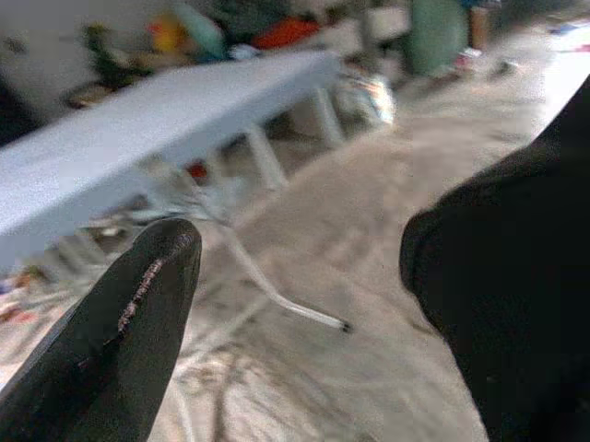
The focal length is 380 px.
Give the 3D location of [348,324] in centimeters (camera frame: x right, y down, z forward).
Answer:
(13.6, 28.8, 102.7)

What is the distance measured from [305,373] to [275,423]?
0.451 feet

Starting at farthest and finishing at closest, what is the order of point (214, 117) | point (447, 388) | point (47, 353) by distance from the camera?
point (447, 388) > point (214, 117) > point (47, 353)

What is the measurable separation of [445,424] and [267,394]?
0.424 meters

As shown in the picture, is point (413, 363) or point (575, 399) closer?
point (575, 399)

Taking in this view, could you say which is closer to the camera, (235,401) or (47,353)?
(47,353)

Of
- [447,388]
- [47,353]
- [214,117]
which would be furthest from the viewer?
[447,388]

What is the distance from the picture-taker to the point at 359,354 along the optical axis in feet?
3.137

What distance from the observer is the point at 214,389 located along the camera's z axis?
1023 mm

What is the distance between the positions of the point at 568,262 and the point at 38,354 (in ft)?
0.313

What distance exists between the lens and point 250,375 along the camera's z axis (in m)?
1.019

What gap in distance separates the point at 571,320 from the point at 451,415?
872mm

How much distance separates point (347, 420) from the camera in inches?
33.52

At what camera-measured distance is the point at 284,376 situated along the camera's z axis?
0.982m

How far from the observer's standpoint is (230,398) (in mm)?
983

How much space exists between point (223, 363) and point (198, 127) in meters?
0.785

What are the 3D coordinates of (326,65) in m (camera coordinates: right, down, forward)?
(0.048, -0.257, 0.632)

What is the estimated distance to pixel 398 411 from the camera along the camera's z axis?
0.829 metres

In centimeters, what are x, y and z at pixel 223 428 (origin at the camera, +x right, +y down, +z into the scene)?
(-18.4, 51.9, 92.7)

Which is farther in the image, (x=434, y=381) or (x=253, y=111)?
(x=434, y=381)

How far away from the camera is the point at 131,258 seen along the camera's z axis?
78 mm

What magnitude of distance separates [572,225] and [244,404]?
102.0 centimetres

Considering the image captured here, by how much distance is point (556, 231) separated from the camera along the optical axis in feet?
0.246
